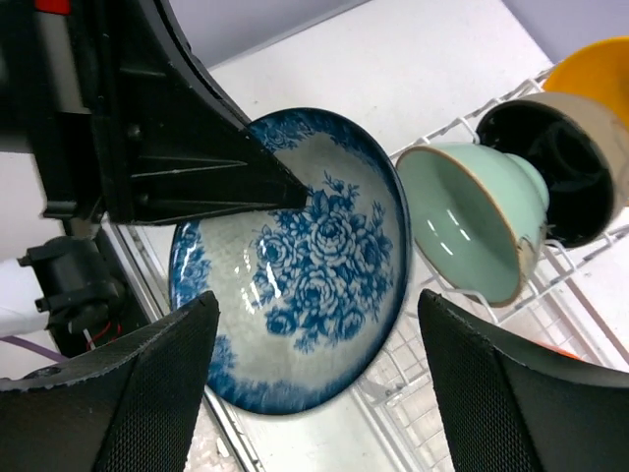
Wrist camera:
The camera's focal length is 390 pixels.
am i left of the dish rack at <405, 433>
Write 1 for yes and 0 for no.
Answer: 1
does the gripper's pointing line pass within 10 millimeters of the blue-and-white bowl at <307, 282>
Write 1 for yes and 0 for no.
Answer: 0
How far does the TCP still need to travel forward to reach the level of the dish rack at <405, 433> in millimetres?
Answer: 43
State the lateral offset of the yellow bowl at <595, 73> with respect to the gripper tips. In millimetres, please. Count right as positive.
Answer: +207
Tell me the along-axis distance from the gripper's tips to the blue-and-white bowl at <307, 282>. In millimetres, please.
Answer: 23
